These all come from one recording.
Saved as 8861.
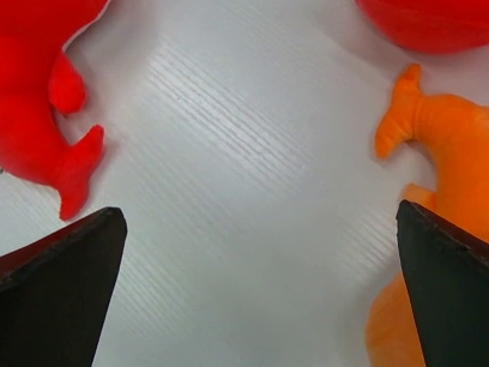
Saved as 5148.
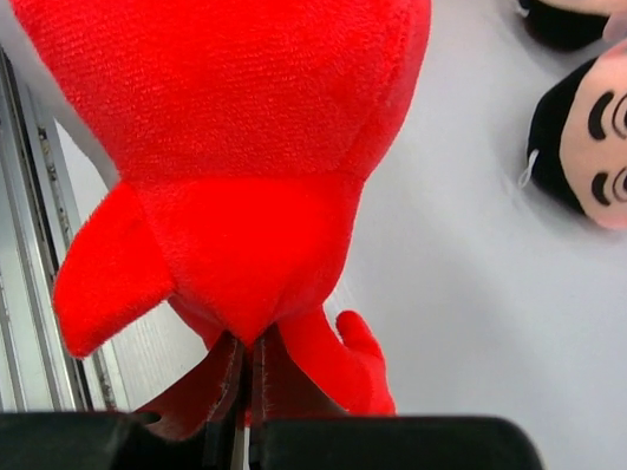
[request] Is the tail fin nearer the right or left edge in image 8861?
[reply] Left
